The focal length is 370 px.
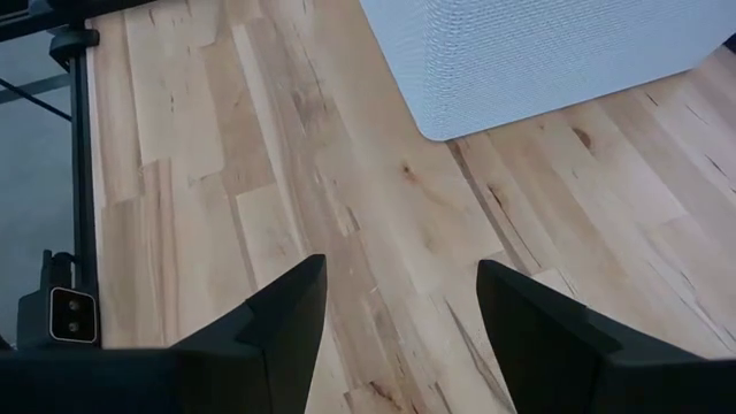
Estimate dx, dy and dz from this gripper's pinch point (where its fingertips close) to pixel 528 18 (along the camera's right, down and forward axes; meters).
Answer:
(0.103, -0.156, 0.157)

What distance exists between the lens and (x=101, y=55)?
1.563ft

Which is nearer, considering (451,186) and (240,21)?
(451,186)

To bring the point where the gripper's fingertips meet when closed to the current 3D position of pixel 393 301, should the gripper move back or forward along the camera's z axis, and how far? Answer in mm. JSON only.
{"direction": "forward", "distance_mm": 217}

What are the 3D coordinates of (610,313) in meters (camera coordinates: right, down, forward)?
(0.202, 0.087, 0.313)

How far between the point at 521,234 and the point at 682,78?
279mm

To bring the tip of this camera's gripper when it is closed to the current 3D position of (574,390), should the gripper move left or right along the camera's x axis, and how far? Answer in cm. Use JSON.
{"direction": "right", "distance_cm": 2.5}

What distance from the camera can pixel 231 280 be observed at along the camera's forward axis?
0.34 m

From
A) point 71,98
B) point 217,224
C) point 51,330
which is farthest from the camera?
point 71,98

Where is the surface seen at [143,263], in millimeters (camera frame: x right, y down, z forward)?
(-217, 51, 353)

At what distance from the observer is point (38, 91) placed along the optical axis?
46.6 centimetres

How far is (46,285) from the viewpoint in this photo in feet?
0.98

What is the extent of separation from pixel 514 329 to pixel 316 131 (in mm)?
355

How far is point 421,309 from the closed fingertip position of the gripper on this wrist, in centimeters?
22.6

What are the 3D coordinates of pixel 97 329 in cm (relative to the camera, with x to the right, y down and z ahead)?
(-23.8, 10.3, 32.0)

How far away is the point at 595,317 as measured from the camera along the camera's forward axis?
0.235 feet

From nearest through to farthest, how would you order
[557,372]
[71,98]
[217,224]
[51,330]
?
[557,372] → [51,330] → [217,224] → [71,98]

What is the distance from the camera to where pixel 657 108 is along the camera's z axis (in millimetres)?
400

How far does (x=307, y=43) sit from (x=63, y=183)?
1.055ft

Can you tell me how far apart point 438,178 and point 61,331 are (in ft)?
1.13

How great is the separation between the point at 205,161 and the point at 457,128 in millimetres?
267

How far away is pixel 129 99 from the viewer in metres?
0.44

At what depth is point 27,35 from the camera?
49.8 cm

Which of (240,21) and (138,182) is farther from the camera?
(240,21)

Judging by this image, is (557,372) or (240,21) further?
(240,21)

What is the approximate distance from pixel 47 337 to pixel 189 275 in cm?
10.6

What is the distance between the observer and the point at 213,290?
1.110 ft
